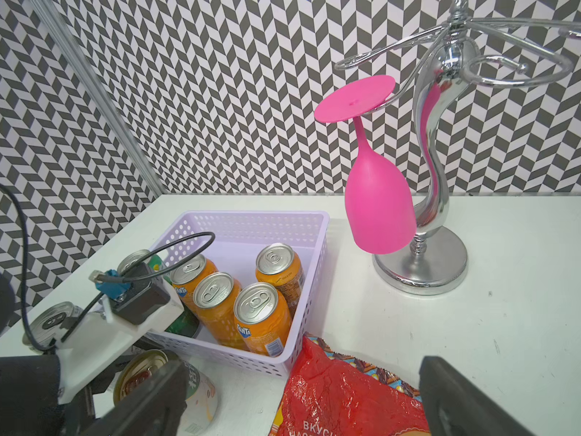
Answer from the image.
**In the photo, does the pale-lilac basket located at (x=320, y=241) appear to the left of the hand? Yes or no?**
No.

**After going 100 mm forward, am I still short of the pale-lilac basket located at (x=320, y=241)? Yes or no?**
Yes.

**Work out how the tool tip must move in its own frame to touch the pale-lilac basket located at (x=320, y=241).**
Right: 54 mm, then down: 107 mm, then forward: 277 mm.

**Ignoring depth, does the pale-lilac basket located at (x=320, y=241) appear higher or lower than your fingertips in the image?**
Higher.

